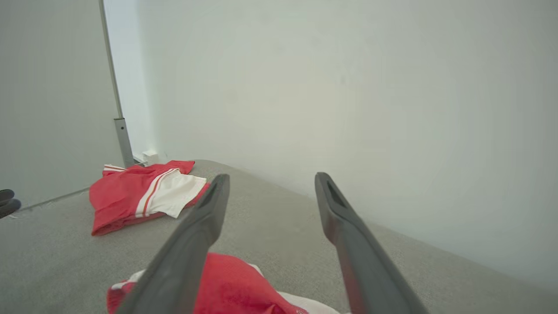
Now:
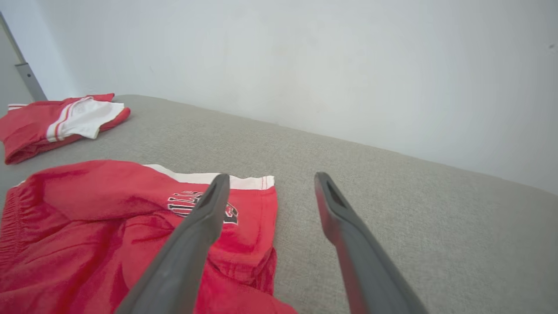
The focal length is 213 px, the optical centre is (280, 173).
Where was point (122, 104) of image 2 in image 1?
[204, 179]
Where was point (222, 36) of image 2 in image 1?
[299, 117]
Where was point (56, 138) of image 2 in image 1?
[142, 215]
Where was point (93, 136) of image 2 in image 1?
[176, 215]
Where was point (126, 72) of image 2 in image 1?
[203, 137]
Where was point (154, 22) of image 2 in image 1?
[238, 100]
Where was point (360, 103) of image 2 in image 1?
[452, 197]
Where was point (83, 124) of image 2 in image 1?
[169, 201]
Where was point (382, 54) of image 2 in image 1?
[483, 149]
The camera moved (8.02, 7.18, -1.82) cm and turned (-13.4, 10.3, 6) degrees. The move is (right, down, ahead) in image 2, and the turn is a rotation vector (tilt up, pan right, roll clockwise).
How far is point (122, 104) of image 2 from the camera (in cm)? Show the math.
Match in image 1: (204, 179)
Lens distortion: small
With the camera's turn undone = (204, 179) rotated by (13.4, -10.3, -6) degrees = (154, 138)
Disparity in y = 138 - 104 = 34 px
Pixels from centre = 138 - 173 = -35 px
Depth = (focal length * move down - pixels from centre * move ahead) / disparity = (213 * 7.18 - (-35) * (-1.82)) / 34 = (1529.34 - 63.7) / 34 = 1465.64 / 34 = 43.1 cm
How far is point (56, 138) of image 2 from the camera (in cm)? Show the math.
Match in image 1: (142, 215)
Lens distortion: too large to triangulate
Depth ≈ 31.9 cm
